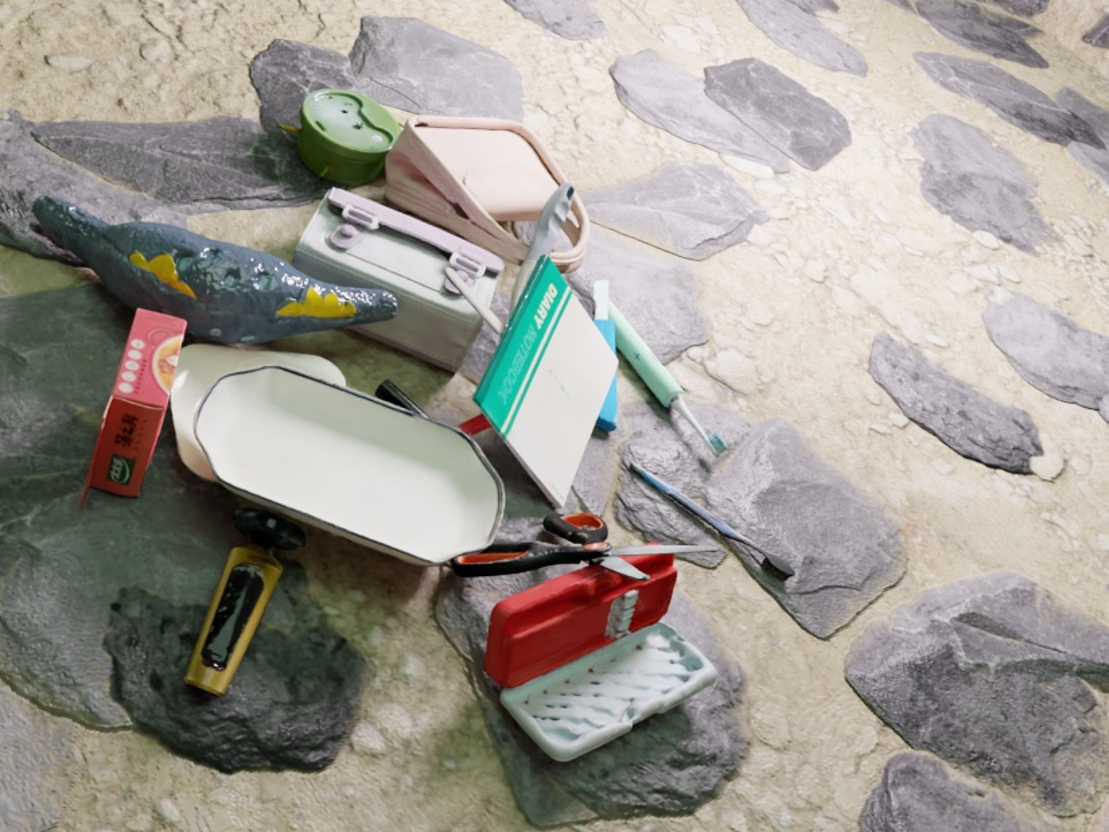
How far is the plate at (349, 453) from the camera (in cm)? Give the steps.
Edge pixels: (199, 408), (502, 520)
Physical size across the line of sight ≈ 26.8 cm
Apparent size = sqrt((502 - 199)^2 + (520 - 408)^2) = 323 px
Focal length ≈ 1230 px
Distance = focal length * physical size / apparent size = 1230 * 26.8 / 323 = 102.1 cm
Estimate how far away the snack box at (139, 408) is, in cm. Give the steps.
Edge pixels: (165, 314), (110, 494)
Physical size across the line of sight ≈ 15.1 cm
Apparent size = sqrt((165 - 110)^2 + (494 - 314)^2) = 188 px
Distance = focal length * physical size / apparent size = 1230 * 15.1 / 188 = 98.8 cm
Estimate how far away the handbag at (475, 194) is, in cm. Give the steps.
Edge pixels: (393, 144), (589, 240)
Physical size across the line of sight ≈ 24.0 cm
Apparent size = sqrt((589 - 393)^2 + (240 - 144)^2) = 218 px
Distance = focal length * physical size / apparent size = 1230 * 24.0 / 218 = 135.4 cm
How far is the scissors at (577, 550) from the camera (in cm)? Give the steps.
Edge pixels: (487, 547), (708, 550)
Physical size across the line of sight ≈ 18.5 cm
Apparent size = sqrt((708 - 487)^2 + (550 - 547)^2) = 221 px
Distance = focal length * physical size / apparent size = 1230 * 18.5 / 221 = 103.0 cm
